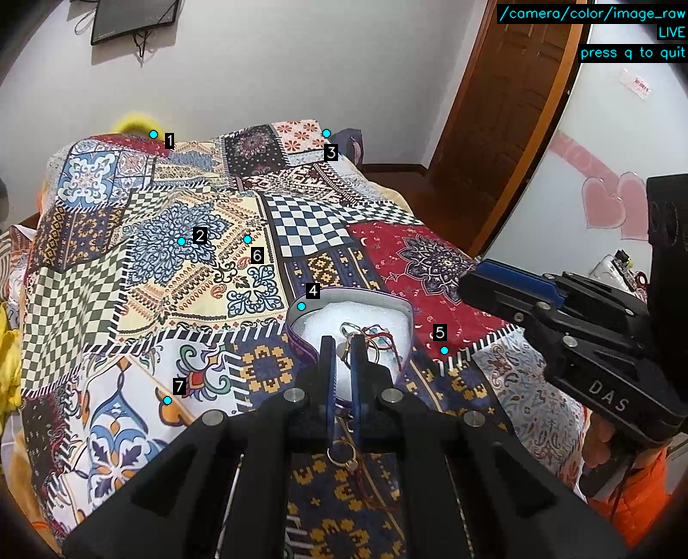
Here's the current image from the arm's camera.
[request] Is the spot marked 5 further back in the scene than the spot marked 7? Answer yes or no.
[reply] Yes
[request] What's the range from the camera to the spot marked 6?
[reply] 10.5 inches
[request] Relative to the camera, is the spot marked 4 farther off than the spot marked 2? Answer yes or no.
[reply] No
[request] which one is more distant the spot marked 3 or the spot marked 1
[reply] The spot marked 3
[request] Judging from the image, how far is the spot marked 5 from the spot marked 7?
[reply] 8.8 inches
